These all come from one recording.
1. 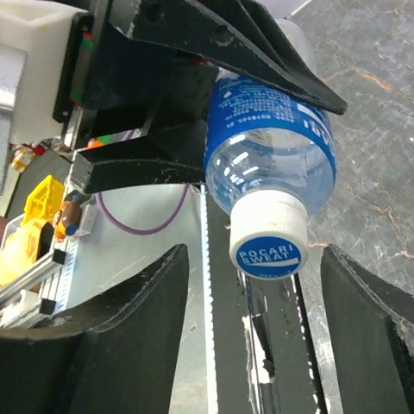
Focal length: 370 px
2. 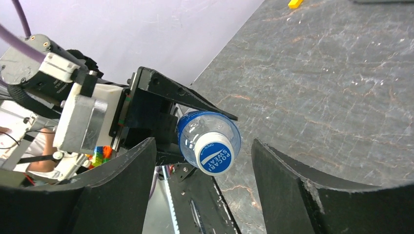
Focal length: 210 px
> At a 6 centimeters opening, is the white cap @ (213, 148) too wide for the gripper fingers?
No.
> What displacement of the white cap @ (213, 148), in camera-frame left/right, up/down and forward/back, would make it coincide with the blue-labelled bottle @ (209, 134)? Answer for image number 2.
Left 0.3 centimeters; up 1.0 centimeters; forward 1.3 centimeters.
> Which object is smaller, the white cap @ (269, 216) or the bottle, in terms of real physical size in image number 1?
The white cap.
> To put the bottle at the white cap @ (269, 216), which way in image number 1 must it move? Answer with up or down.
Down.
